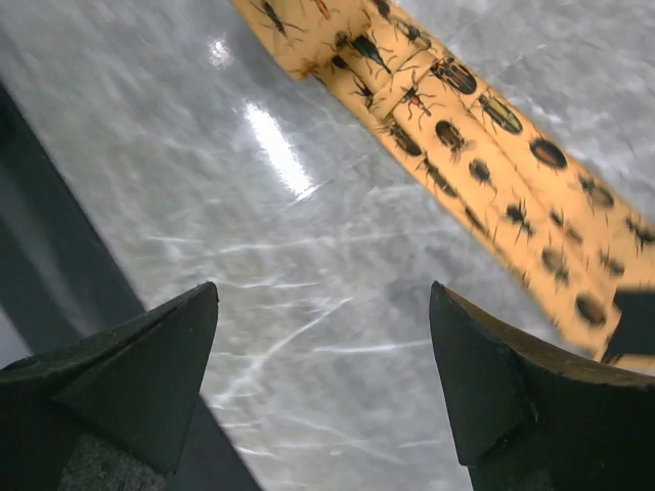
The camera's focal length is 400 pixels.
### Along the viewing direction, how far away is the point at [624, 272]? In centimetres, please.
23.5 cm

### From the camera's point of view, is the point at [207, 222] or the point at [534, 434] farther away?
The point at [207, 222]

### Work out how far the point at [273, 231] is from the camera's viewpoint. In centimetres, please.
28.2 cm

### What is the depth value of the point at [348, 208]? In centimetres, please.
26.8 cm

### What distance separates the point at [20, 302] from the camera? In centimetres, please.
33.3 cm

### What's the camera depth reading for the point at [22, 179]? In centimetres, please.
31.5 cm

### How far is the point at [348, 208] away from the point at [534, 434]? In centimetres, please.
20.9 cm

